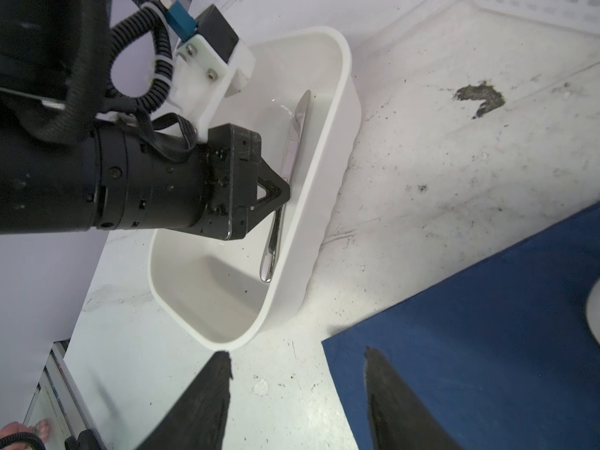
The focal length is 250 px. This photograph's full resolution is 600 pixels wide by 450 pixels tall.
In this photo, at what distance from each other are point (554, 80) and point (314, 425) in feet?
0.913

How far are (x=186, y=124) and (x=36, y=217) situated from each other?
0.279ft

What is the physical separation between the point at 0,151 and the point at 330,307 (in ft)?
0.660

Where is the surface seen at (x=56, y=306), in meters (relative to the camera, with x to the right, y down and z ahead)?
(-0.453, 0.141, 0.461)

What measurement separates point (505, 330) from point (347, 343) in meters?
0.096

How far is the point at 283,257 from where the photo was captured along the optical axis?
166 mm

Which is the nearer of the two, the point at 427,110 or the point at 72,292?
the point at 427,110

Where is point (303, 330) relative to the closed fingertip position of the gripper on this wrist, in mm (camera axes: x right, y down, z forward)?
(6, 35, 120)

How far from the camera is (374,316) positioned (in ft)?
0.615

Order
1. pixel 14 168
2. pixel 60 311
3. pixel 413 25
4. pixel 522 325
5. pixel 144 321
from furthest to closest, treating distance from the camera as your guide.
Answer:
pixel 60 311, pixel 144 321, pixel 413 25, pixel 522 325, pixel 14 168

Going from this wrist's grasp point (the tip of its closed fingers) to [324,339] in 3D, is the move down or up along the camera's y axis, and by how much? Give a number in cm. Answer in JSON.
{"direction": "down", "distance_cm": 3.8}

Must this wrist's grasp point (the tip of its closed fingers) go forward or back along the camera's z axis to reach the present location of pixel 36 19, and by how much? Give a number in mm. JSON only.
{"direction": "back", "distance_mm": 17}

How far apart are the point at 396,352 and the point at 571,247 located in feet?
0.374

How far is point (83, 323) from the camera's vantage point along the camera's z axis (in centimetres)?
42.3

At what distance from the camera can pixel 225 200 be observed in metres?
0.150

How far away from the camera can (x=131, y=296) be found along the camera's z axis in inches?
14.48

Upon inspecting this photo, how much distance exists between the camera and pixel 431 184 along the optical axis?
19.1 cm

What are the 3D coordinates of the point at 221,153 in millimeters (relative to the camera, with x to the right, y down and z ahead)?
(-48, -41, 151)

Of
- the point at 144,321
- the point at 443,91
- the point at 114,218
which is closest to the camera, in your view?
the point at 114,218

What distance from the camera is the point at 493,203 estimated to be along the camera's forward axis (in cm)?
16.9

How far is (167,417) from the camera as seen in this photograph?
65mm

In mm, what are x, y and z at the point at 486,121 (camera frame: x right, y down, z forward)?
(132, -69, 181)

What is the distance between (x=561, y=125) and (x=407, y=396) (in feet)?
0.624

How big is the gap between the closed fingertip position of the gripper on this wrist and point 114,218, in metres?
0.108

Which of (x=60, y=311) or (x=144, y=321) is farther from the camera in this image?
(x=60, y=311)

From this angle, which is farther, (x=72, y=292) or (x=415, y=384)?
(x=72, y=292)

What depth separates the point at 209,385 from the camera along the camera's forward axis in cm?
7.6
